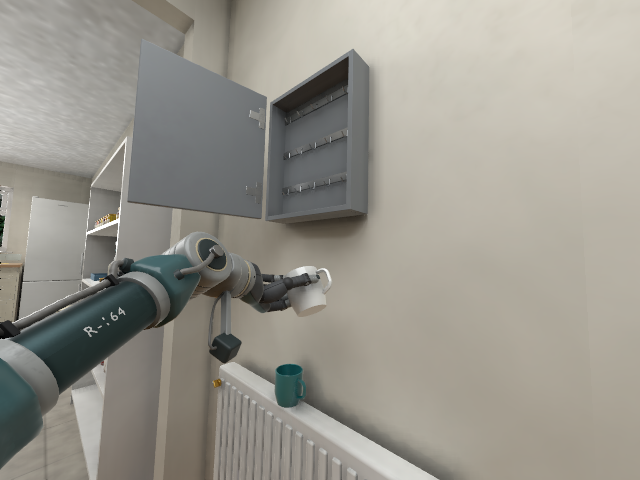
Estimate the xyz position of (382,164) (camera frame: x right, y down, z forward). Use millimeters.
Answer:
(140, -169, 557)

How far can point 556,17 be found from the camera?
0.377 meters

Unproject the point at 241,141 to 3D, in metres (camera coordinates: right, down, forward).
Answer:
(-0.210, -0.264, 0.665)

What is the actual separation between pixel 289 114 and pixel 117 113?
2.532 metres

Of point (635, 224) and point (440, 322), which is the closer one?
point (635, 224)

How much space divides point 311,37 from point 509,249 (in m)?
0.791

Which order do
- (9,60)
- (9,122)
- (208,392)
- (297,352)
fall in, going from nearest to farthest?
(297,352)
(208,392)
(9,60)
(9,122)

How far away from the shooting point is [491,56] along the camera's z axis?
1.413ft

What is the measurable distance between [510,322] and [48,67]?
9.744 ft

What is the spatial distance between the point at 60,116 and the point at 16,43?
1.029 meters

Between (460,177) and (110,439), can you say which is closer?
(460,177)

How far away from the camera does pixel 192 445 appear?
95.6 centimetres

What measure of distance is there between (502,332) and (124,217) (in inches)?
53.82

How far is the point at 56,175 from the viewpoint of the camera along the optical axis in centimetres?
409.0

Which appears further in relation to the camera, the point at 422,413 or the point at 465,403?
the point at 422,413

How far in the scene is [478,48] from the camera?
0.445 m

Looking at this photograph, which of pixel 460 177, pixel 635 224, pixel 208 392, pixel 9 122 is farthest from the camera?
pixel 9 122

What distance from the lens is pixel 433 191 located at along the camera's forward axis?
0.479 meters

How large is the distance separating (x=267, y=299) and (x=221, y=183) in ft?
1.211

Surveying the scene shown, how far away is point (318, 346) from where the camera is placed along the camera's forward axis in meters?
0.643

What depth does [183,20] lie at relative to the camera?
1013mm

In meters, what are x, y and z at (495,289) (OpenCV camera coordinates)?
(0.285, 0.080, 0.403)

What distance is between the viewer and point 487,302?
0.409m
